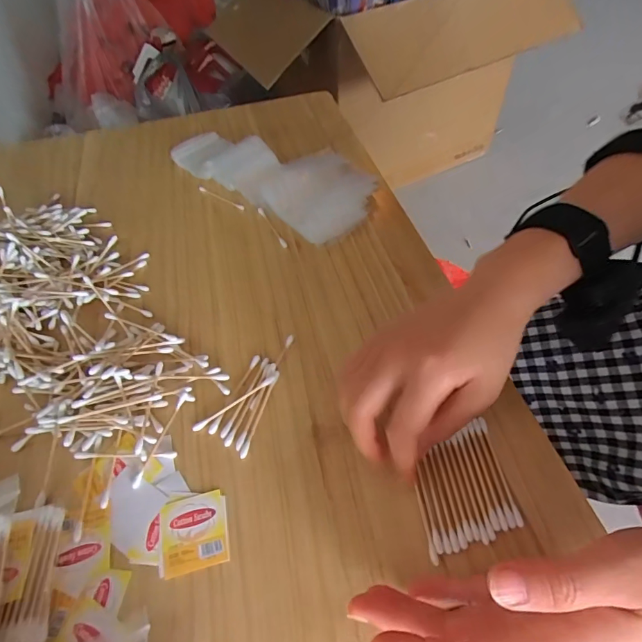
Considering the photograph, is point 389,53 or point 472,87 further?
point 472,87

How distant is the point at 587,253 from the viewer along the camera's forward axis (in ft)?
0.884

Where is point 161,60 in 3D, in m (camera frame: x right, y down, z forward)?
(-0.495, -0.807, 1.267)

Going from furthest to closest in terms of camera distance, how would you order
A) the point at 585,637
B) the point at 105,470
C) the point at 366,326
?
the point at 366,326 → the point at 105,470 → the point at 585,637

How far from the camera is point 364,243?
1.377 ft

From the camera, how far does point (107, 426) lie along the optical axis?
0.973 feet

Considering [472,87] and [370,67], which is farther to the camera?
[472,87]

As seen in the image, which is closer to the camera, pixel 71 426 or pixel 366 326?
pixel 71 426

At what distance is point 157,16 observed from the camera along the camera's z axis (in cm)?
175.0

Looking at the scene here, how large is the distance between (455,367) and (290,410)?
0.130m

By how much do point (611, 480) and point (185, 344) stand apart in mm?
374

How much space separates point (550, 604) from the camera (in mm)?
159

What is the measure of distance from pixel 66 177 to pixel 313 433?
0.585 meters

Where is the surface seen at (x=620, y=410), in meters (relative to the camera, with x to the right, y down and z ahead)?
(0.249, 0.075, 0.340)

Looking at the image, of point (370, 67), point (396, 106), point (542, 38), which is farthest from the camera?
point (542, 38)

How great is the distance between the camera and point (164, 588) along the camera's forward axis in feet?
0.786

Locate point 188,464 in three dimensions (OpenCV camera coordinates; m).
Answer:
(-0.093, 0.100, 0.285)

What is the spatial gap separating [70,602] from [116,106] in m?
1.504

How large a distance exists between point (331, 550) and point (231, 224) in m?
0.341

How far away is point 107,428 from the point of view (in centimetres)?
29.5

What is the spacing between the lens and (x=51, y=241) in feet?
1.335

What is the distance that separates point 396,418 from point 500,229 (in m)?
1.334

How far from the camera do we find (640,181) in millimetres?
278
